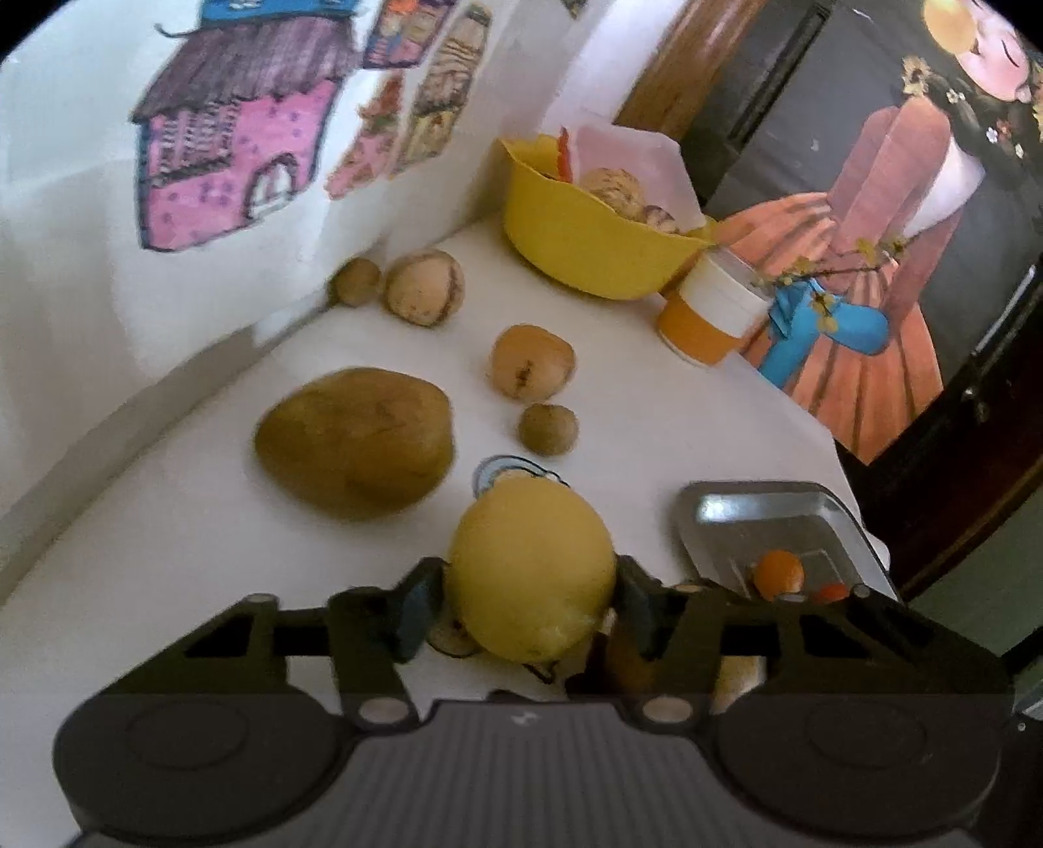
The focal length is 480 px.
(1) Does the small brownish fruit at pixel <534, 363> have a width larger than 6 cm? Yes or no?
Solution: No.
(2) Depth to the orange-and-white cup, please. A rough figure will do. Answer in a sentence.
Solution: Along the camera's viewing axis, the orange-and-white cup is 39 cm out.
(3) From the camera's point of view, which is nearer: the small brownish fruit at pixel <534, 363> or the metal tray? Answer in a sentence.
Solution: The nearer to the camera, of the small brownish fruit at pixel <534, 363> and the metal tray, is the small brownish fruit.
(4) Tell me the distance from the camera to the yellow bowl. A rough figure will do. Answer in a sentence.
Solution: Measured from the camera, the yellow bowl is 35 cm away.
